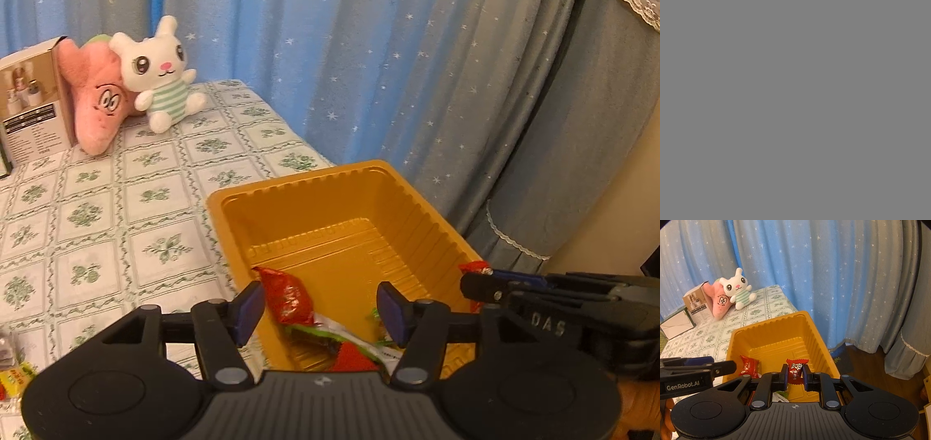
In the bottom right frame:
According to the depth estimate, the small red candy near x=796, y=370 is 133 millimetres from the camera.
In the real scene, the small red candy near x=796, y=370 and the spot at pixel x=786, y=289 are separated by 749 millimetres, point to point.
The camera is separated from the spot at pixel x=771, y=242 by 566 millimetres.
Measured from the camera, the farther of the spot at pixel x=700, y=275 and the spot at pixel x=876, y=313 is the spot at pixel x=876, y=313.
